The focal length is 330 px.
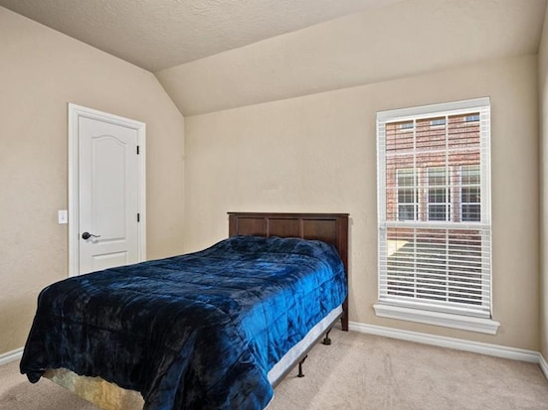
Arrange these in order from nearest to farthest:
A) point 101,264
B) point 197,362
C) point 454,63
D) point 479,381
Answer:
point 197,362 < point 479,381 < point 454,63 < point 101,264

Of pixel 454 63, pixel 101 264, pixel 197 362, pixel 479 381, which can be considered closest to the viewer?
pixel 197 362

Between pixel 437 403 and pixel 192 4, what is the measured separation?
10.9ft

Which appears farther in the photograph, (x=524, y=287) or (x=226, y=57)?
(x=226, y=57)

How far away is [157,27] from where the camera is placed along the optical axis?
115 inches

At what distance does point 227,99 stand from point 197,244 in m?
1.89

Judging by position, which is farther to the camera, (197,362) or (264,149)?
(264,149)

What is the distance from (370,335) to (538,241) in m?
1.62

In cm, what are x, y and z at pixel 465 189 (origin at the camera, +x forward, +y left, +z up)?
(274, -166, 14)

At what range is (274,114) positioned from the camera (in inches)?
147

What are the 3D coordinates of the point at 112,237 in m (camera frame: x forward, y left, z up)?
(3.50, 1.69, -0.35)

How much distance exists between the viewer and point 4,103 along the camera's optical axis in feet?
8.92

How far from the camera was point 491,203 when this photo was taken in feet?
8.62

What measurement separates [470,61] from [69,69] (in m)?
3.61

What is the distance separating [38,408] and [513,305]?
3445 millimetres

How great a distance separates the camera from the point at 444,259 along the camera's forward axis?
283 centimetres

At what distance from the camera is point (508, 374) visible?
90.2 inches

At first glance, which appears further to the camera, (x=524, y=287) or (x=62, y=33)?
(x=62, y=33)

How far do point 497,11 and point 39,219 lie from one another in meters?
4.04

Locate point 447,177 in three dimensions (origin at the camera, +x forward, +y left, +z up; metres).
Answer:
(2.81, -1.52, 0.24)

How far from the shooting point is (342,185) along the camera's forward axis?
330 centimetres

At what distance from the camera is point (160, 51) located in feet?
11.1

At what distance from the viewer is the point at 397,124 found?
3072 mm
